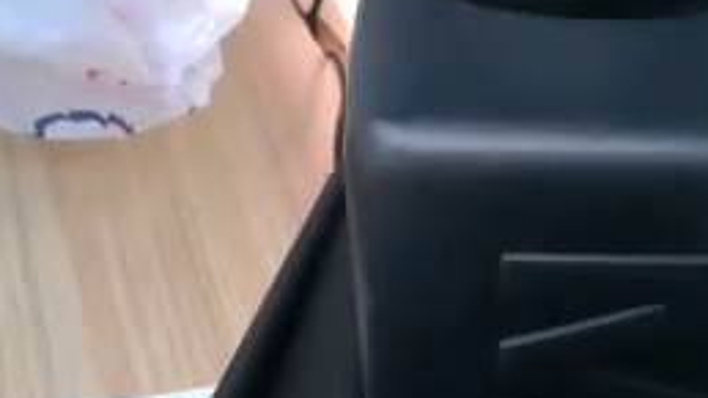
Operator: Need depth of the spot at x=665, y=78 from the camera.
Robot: I'd say 5.9 centimetres.
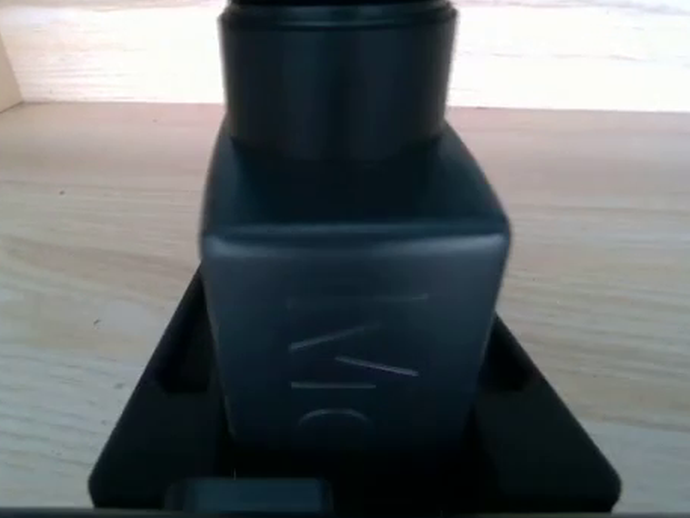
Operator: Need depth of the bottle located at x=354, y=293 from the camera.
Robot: I'd say 6.1 centimetres.
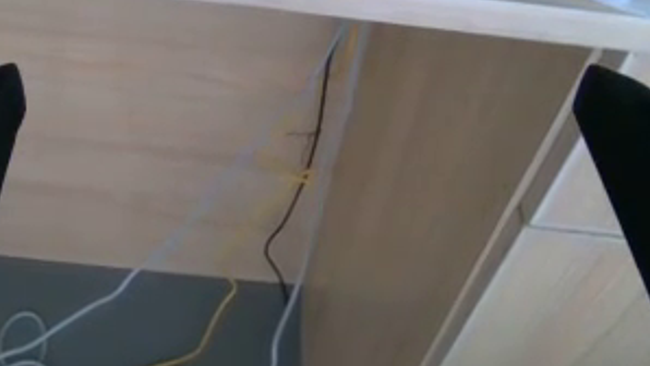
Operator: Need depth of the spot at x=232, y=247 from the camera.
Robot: I'd say 133.1 centimetres.
